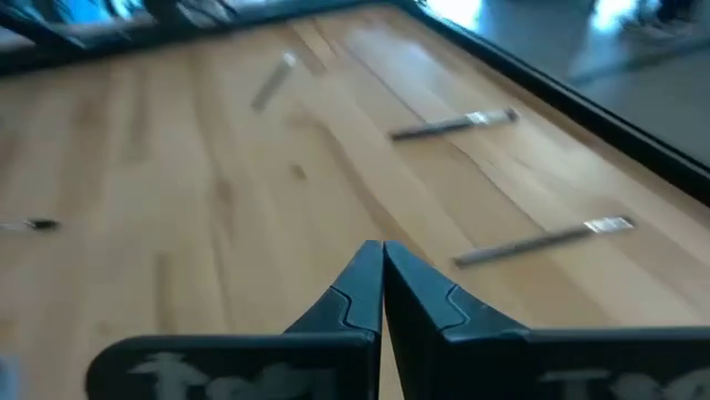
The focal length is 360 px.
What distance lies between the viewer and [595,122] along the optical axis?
346 millimetres

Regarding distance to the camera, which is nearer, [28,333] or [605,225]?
[28,333]

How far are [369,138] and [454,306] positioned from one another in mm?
308

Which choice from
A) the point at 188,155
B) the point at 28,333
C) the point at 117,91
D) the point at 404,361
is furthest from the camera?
the point at 117,91

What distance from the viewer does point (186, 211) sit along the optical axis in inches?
12.01

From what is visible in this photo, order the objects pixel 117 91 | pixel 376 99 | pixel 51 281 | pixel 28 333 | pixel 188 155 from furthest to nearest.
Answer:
pixel 117 91 > pixel 376 99 > pixel 188 155 > pixel 51 281 > pixel 28 333

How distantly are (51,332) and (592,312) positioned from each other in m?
0.348

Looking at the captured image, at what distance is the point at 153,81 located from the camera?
47.7cm

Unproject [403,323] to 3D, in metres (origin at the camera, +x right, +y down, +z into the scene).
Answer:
(0.011, 0.028, 0.080)

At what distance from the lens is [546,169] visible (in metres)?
0.318

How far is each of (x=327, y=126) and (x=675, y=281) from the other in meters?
0.310

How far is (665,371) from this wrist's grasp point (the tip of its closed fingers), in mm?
76

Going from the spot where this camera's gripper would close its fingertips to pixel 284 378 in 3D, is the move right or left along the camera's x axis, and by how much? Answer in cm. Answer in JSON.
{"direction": "left", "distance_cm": 1.7}

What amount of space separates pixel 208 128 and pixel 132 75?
201 millimetres

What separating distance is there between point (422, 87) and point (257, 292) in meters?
0.305

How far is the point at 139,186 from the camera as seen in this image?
0.331m

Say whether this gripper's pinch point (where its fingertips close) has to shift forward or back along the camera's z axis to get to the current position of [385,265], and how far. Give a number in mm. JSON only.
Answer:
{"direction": "back", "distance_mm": 21}

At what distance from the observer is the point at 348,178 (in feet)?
1.064

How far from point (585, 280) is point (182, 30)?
611mm

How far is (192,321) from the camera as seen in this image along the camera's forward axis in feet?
0.774

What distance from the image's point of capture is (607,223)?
0.273 metres

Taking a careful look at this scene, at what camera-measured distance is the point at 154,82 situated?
1.556 feet

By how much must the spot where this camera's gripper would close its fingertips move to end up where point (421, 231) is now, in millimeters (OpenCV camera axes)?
(42, 8, 169)

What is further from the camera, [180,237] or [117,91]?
[117,91]

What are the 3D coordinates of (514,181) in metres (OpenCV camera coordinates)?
(0.139, -0.014, 0.311)

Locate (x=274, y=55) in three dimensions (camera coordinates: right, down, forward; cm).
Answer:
(-11.1, -20.2, 51.3)

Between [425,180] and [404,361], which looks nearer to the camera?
[404,361]
